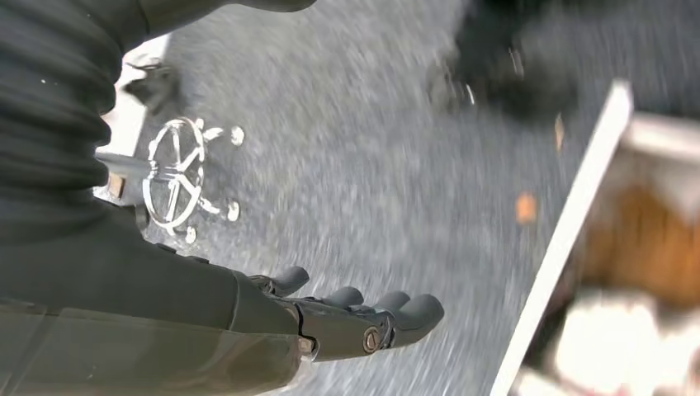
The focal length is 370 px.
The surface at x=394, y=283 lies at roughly 59.7 centimetres from the camera.
